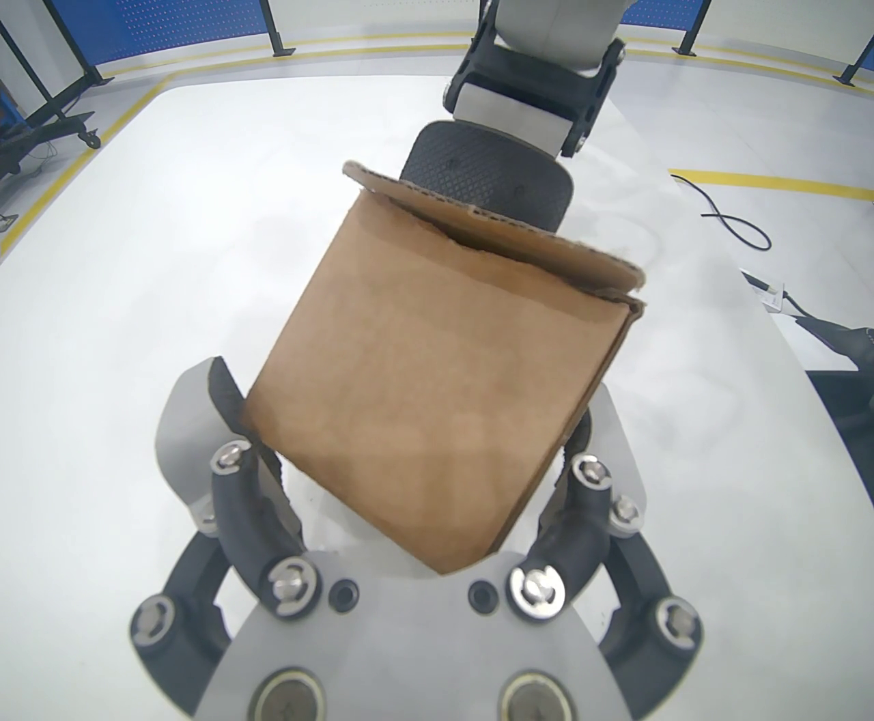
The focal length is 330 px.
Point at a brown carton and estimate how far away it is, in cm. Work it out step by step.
Location: (438, 384)
Edges: (296, 306), (555, 452)
Apparent size = √((555 - 296)² + (452 - 306)²) = 297 px
Real size ≈ 8.4 cm
Depth = focal length × real size / apparent size = 330 × 8.4 / 297 = 9.3 cm
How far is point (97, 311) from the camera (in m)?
0.21
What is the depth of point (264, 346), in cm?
19.9
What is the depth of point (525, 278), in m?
0.09
